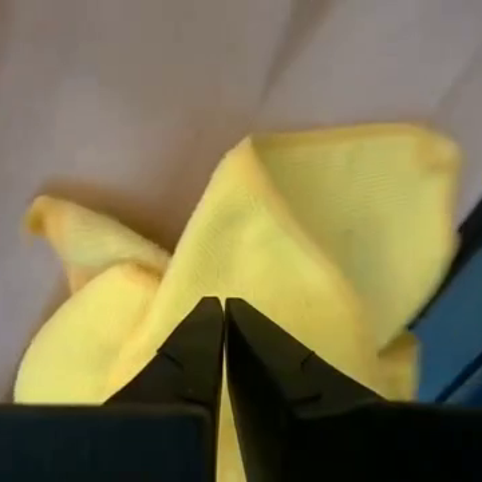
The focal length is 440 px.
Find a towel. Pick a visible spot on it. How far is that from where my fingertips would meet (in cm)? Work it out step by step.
Where the fingertips would meet: pixel (227, 321), depth ≈ 11.0 cm
Towel: pixel (331, 201), depth ≈ 17.6 cm
Ahead = object depth − fingertip depth = 17.6 − 11.0 = 6.6 cm
Right of the fingertips ≈ 4.8 cm
Down from the fingertips ≈ -3.7 cm
Straight-line distance = √(ahead² + right² + down²) = √(6.6² + 4.8² + (-3.7)²) = 9.0 cm
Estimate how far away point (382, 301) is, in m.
0.20
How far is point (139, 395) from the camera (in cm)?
6.0
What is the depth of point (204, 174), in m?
0.18
